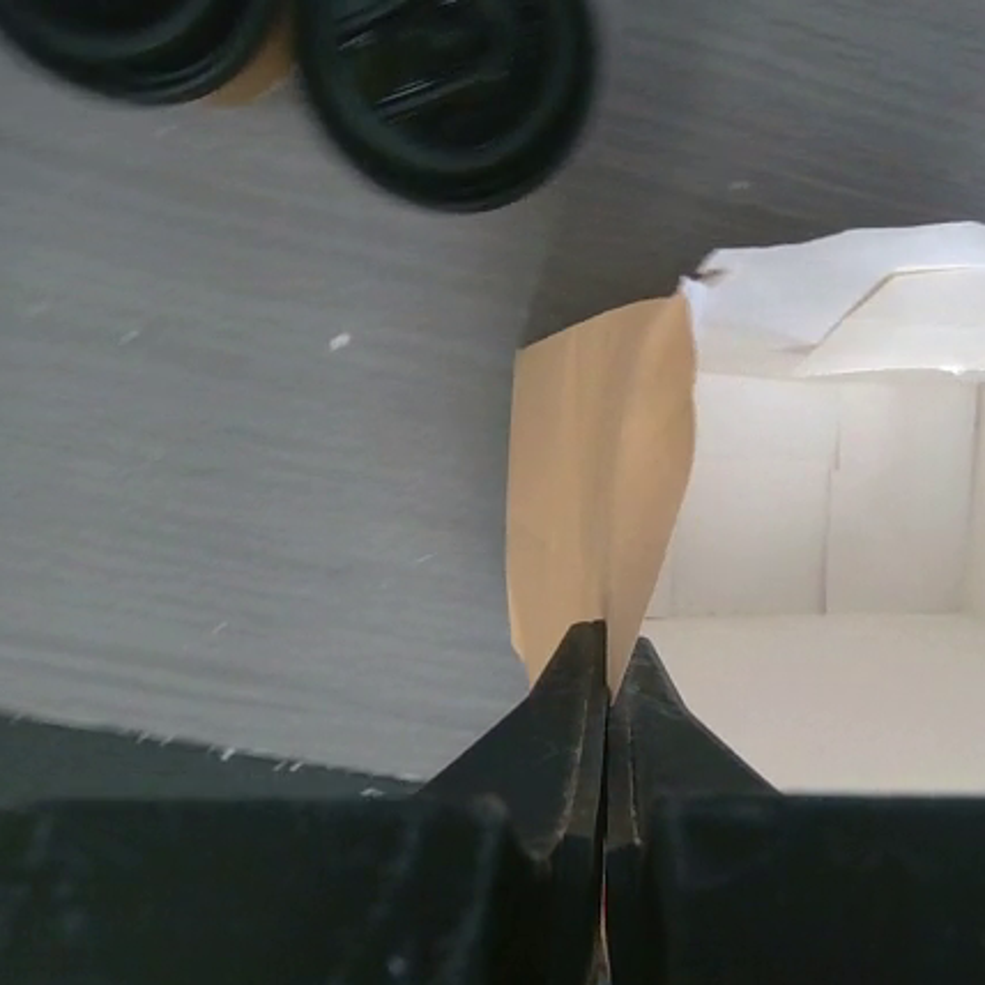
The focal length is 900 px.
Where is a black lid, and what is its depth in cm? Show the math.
Position in the image: (454, 102)
Endpoints: (314, 105), (588, 105)
Size in the image = 588 - 314 = 274 px
Physical size: about 7.8 cm
Distance = focal length * physical size / size in the image = 900 * 7.8 / 274 = 25.6 cm
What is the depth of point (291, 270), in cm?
35.6
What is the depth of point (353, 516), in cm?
38.6
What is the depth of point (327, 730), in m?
0.41
